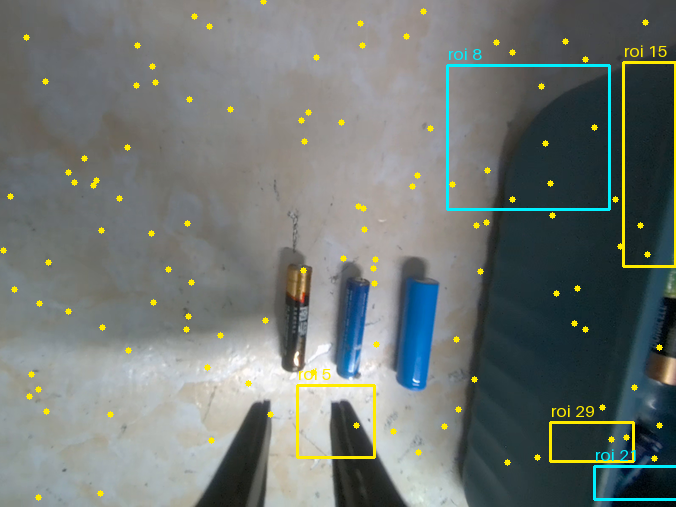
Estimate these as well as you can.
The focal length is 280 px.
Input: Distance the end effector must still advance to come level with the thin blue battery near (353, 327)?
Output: Roughly 3.4 centimeters
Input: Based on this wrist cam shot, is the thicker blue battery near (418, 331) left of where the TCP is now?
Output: Nope
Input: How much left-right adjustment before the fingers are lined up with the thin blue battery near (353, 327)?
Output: Right by 1.9 centimeters
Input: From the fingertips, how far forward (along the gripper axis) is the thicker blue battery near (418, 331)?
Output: Roughly 3.7 centimeters
